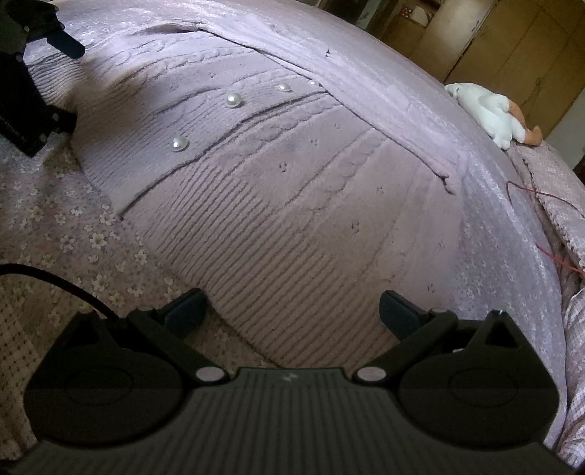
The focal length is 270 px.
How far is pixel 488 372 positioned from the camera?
0.151ft

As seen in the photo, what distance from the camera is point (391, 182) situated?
0.233m

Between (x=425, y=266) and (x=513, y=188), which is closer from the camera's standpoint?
(x=425, y=266)

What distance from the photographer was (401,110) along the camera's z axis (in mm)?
388

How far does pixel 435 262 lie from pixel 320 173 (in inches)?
4.48

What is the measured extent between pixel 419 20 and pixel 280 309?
3143 mm

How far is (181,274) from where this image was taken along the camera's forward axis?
0.441 feet

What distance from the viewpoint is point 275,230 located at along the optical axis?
0.505 feet

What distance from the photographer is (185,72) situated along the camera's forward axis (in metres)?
0.218

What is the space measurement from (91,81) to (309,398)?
27.5 cm

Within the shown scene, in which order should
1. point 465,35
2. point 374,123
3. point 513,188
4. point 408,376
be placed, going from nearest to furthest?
1. point 408,376
2. point 374,123
3. point 513,188
4. point 465,35

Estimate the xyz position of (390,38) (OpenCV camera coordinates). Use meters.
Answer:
(1.073, -2.070, 2.320)

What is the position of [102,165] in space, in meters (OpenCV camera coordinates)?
(-0.126, -0.042, 0.148)

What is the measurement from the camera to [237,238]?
5.70 inches

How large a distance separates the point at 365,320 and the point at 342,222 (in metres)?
0.066

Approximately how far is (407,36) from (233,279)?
10.195 ft

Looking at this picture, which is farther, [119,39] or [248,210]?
[119,39]

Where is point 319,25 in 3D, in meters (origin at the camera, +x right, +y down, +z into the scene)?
(0.085, -0.629, 0.677)

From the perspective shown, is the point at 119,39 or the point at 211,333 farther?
the point at 119,39

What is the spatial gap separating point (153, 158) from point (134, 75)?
4.44 inches

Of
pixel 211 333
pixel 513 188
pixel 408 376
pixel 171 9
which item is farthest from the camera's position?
pixel 513 188

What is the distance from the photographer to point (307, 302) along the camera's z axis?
5.42 inches

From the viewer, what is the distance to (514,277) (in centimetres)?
25.1
